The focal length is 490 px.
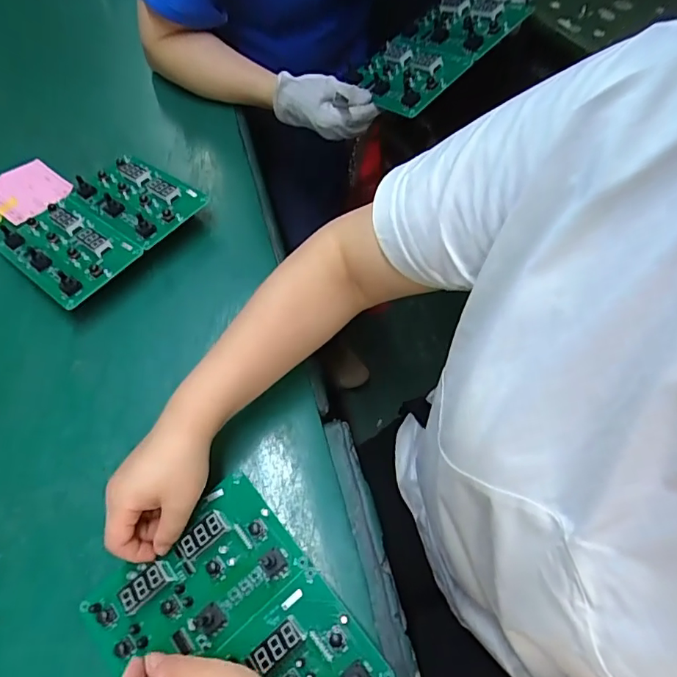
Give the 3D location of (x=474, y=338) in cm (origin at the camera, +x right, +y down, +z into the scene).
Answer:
(9.0, 0.0, 32.8)

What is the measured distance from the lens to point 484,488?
0.972 ft

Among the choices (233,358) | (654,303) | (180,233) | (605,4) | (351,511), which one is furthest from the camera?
(605,4)

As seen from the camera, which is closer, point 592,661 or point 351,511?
point 592,661

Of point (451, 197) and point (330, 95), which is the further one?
point (330, 95)

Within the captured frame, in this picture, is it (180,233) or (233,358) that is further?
(180,233)

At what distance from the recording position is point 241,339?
41.0cm

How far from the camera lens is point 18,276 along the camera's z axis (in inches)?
22.02

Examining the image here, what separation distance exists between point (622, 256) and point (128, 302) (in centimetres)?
46.8

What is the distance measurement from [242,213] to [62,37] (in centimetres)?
71.2

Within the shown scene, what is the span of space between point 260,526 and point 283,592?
0.175 feet

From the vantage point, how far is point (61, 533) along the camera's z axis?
436 millimetres

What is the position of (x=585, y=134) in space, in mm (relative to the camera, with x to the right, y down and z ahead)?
(120, -99, 239)

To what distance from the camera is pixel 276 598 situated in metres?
0.392

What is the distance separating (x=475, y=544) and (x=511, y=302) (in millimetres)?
166

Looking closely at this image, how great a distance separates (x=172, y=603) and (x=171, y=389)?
192 mm

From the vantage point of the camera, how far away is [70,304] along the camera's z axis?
51.4 cm

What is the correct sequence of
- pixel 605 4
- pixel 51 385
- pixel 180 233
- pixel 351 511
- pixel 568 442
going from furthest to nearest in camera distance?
pixel 605 4 > pixel 180 233 > pixel 51 385 > pixel 351 511 > pixel 568 442

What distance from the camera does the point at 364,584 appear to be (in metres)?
0.424

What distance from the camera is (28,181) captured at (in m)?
0.640

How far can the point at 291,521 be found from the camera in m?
0.445

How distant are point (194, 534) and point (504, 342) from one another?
0.290 metres

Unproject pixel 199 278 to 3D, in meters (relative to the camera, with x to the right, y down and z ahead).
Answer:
(-0.162, -0.070, 0.574)
